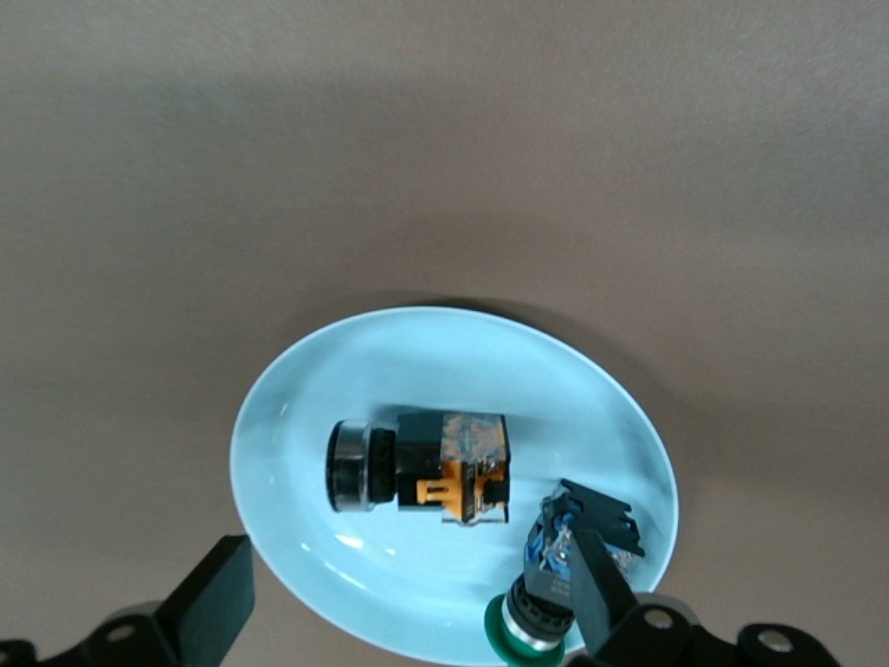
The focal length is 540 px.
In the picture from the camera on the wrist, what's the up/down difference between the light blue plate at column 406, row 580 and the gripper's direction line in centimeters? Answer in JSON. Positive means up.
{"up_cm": -6.5}
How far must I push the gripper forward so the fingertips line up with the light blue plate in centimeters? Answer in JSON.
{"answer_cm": 9.4}
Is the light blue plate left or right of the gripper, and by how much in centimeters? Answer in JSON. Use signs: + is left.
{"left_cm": 1.1}
